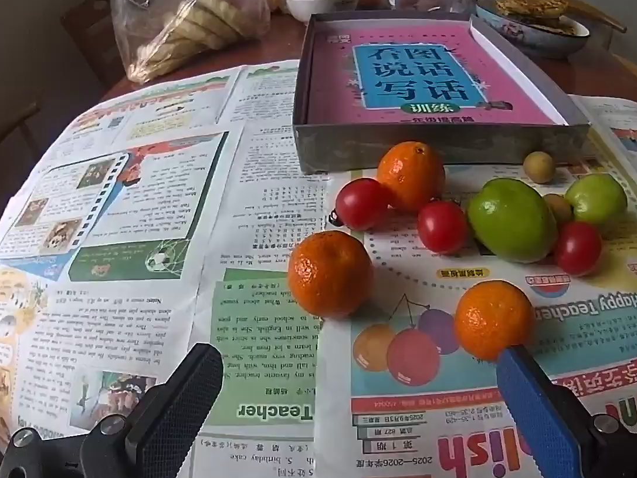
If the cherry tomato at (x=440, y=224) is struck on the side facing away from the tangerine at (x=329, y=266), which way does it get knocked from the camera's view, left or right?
left

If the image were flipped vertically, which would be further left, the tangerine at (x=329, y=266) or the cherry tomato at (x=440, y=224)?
the tangerine

